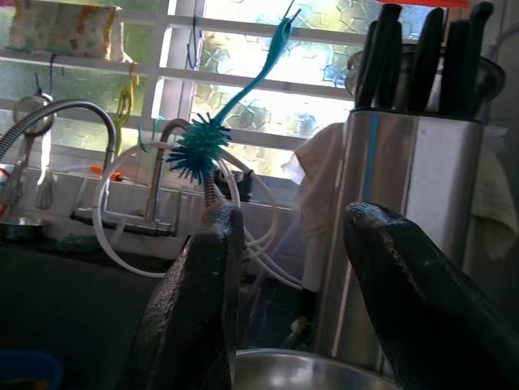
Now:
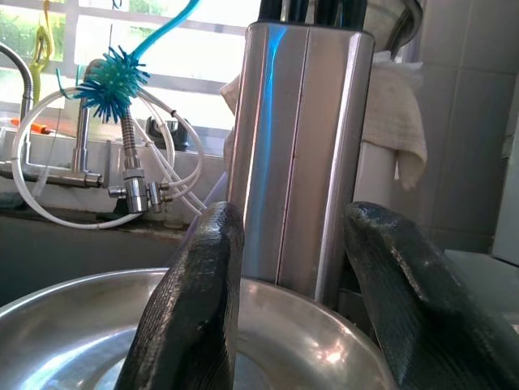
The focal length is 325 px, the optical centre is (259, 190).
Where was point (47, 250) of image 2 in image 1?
[117, 296]
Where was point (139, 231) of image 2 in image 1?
hidden
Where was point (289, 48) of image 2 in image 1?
[396, 135]
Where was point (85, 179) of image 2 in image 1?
[157, 228]
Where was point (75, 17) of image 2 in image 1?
[155, 77]
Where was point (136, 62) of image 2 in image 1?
[221, 127]
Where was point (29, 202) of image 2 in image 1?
[105, 248]
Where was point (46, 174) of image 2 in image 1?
[123, 223]
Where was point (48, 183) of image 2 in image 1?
[124, 231]
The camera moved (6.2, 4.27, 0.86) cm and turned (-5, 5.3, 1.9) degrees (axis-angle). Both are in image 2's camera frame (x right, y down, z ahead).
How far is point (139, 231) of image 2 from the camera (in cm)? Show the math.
Same point in image 1: hidden, so can't triangulate
Estimated depth ~ 52.5 cm
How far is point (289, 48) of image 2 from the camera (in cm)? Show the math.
Same point in image 1: (396, 135)
Lens distortion: small
Without the rotation = (396, 135) rotated by (5, -5.3, -1.9) degrees = (362, 104)
Parallax in x = 362 - 289 = 73 px
Pixels from centre = 362 - 259 = 103 px
Depth = (focal length * move right - pixels from centre * move ahead) / parallax = (325 * 6.2 - 103 * 0.86) / 73 = (2015 - 88.58) / 73 = 1926.42 / 73 = 26.4 cm
